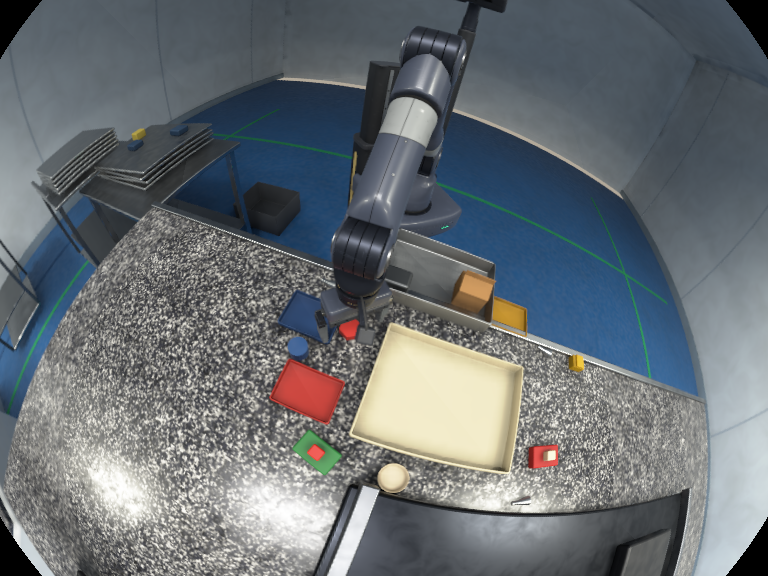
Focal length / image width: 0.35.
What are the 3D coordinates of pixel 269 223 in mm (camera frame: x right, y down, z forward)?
(-787, -444, 1704)

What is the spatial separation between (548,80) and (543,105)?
0.552m

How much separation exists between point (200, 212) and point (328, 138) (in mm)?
1877

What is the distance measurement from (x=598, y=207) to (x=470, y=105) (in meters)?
3.113

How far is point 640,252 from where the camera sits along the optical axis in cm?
285.2

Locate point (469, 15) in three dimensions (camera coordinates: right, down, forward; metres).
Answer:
(0.232, -0.740, 0.435)

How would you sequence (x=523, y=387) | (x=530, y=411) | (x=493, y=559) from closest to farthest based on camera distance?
(x=493, y=559)
(x=530, y=411)
(x=523, y=387)

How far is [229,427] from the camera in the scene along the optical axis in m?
0.398

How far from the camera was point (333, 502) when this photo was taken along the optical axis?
1.174 ft

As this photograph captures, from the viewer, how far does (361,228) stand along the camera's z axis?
31.9 cm

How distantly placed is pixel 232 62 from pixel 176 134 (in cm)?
447.0

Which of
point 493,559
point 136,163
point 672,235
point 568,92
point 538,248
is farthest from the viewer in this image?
point 568,92

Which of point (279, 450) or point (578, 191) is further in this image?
point (578, 191)

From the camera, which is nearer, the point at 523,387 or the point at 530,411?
the point at 530,411

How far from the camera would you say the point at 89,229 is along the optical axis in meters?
1.175

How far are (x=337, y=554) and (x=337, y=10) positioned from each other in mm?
6717

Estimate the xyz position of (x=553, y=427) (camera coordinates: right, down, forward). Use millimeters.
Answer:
(396, 326, 484)

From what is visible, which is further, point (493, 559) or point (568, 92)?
point (568, 92)

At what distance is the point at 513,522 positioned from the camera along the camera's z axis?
12.96 inches

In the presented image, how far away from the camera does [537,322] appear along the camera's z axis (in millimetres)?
1715

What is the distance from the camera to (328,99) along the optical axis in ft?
12.273

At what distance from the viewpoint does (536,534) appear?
309 millimetres

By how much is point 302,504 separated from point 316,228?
1770mm
